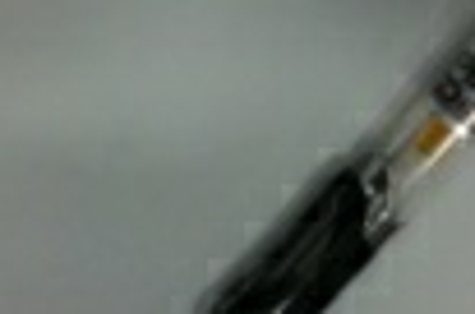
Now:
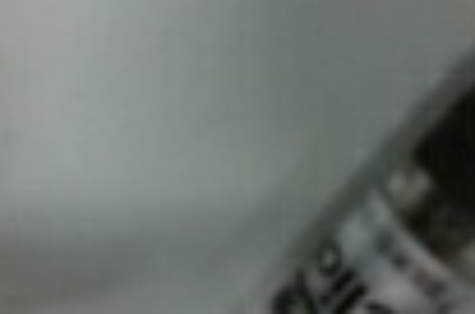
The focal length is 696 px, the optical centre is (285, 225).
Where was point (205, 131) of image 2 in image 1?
[390, 1]
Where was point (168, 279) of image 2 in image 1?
[361, 94]
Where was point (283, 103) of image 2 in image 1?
out of view
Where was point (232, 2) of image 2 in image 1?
out of view
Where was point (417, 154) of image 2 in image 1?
out of view
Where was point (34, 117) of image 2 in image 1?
out of view
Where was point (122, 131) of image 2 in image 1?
[344, 4]
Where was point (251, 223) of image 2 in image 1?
[411, 56]
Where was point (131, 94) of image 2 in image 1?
out of view
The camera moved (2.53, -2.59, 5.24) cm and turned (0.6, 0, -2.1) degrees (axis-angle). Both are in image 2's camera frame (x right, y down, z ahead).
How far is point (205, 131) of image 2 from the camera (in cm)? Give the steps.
Match in image 1: (390, 1)
Lens distortion: small
With the camera's turn undone = (390, 1) rotated by (-0.6, 0, 2.1) degrees = (398, 13)
Parallax in x = 398 - 205 = 193 px
Pixels from centre = 398 - 285 = 113 px
Depth = (focal length * move right - pixels from centre * move ahead) / parallax = (696 * 2.53 - 113 * 5.24) / 193 = (1760.88 - 592.12) / 193 = 1168.76 / 193 = 6.1 cm
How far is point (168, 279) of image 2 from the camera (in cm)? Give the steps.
Match in image 1: (361, 94)
Lens distortion: small
With the camera's turn undone = (361, 94) rotated by (-0.6, 0, 2.1) degrees = (365, 104)
Parallax in x = 365 - 168 = 197 px
Pixels from centre = 365 - 285 = 80 px
Depth = (focal length * move right - pixels from centre * move ahead) / parallax = (696 * 2.53 - 80 * 5.24) / 197 = (1760.88 - 419.2) / 197 = 1341.68 / 197 = 6.8 cm
